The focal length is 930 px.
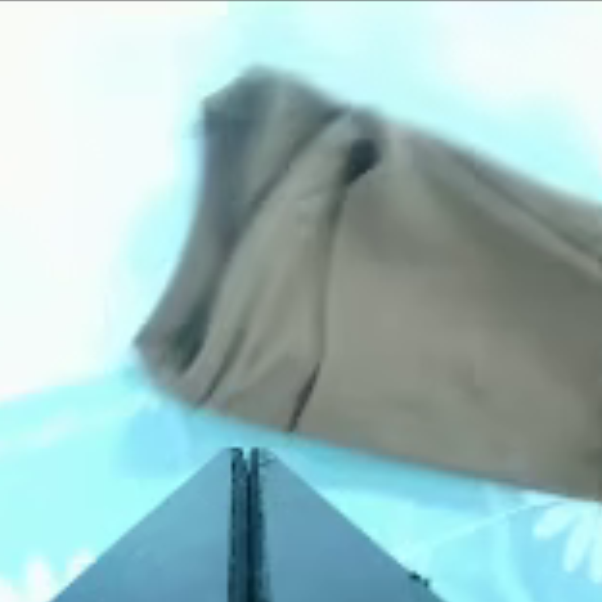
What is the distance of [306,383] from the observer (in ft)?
1.49

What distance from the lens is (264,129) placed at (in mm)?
448

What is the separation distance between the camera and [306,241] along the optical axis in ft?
1.50

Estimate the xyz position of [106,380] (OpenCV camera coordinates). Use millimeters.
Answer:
(-88, 36, 416)

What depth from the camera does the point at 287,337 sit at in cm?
45.2

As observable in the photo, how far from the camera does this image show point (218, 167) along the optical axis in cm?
44.0

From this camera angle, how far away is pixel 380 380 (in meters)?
0.47

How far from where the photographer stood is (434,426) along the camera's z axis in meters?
0.48

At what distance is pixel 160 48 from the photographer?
0.43m

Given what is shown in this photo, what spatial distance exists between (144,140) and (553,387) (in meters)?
0.26

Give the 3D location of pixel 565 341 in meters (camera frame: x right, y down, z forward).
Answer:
(0.143, 0.022, 0.509)

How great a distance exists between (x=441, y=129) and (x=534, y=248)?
0.08 meters

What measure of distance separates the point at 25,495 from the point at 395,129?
0.26 metres

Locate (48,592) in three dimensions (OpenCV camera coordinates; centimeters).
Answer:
(-11.2, 12.9, 40.1)

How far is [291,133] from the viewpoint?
45.4 centimetres

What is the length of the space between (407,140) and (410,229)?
0.04 metres

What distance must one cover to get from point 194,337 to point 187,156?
0.278ft

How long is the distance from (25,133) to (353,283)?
6.79 inches
